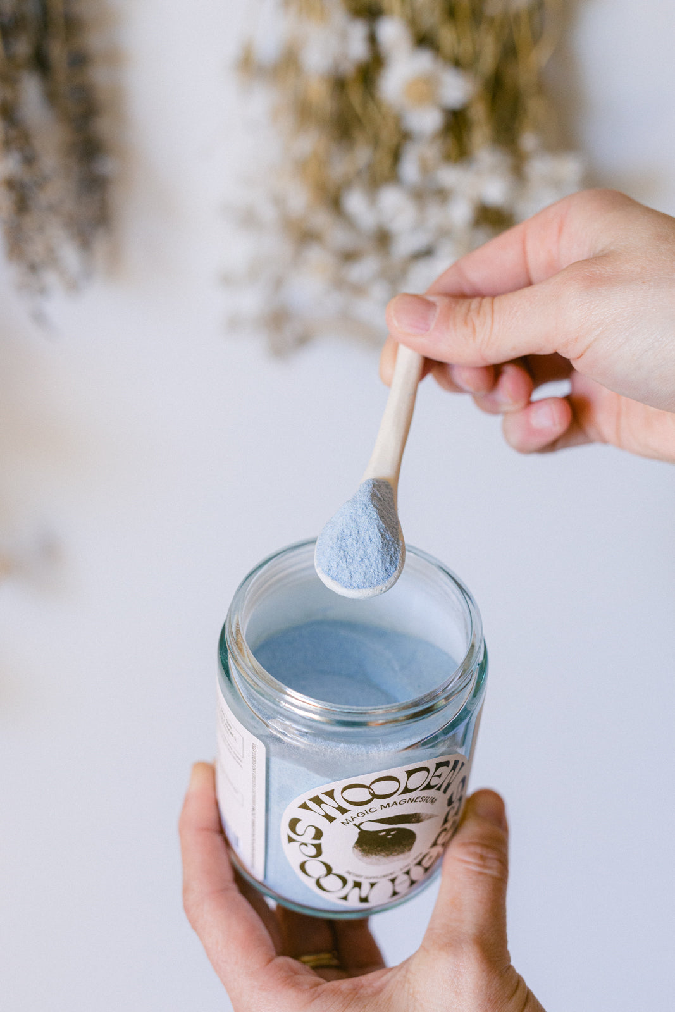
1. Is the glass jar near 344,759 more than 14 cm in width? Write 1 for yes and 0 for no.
0
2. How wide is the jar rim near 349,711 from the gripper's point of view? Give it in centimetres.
Approximately 7.3 cm.
